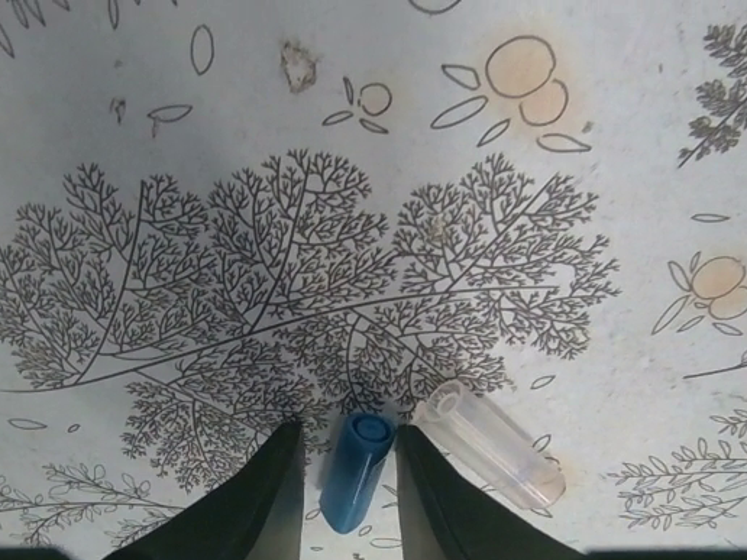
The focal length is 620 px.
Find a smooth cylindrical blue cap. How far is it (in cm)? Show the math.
Pixel: (355, 475)
Endpoints: (326, 461), (378, 481)
Size in pixels = sqrt((378 - 326)^2 + (481 - 461)^2) = 56 px
Real size: about 1.4 cm
Distance = focal length * real size / size in pixels = 620 * 1.4 / 56 = 15.5 cm
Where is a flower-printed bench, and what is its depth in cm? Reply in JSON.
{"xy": [178, 143], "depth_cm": 11.1}
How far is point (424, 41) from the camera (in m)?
0.100
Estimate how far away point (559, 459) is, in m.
0.155
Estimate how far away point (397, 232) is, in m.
0.120
